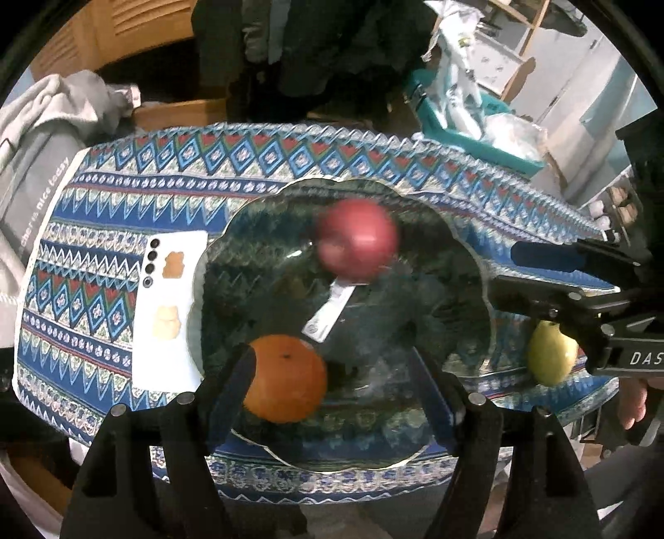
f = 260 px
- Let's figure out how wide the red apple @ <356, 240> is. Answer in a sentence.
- A grasp on the red apple @ <356, 240> requires a jaw opening of about 6.6 centimetres.
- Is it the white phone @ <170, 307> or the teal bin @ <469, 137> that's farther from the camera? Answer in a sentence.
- Out of the white phone @ <170, 307> and the teal bin @ <469, 137>, the one further from the camera is the teal bin.
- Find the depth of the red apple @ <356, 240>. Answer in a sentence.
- The distance between the lens and the red apple @ <356, 240> is 18.4 centimetres.
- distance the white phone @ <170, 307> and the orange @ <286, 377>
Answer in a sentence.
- Between the white phone @ <170, 307> and the orange @ <286, 377>, the distance is 13.6 centimetres.
